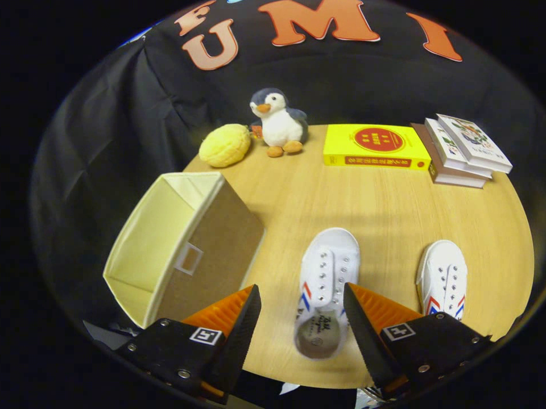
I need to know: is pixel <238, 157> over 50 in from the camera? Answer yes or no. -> no
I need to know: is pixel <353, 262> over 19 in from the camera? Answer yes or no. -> no
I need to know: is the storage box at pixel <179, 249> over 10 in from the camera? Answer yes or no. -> no
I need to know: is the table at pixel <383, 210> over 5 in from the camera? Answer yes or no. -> yes
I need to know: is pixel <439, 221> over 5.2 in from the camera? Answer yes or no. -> yes
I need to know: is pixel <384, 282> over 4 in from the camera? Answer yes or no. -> yes
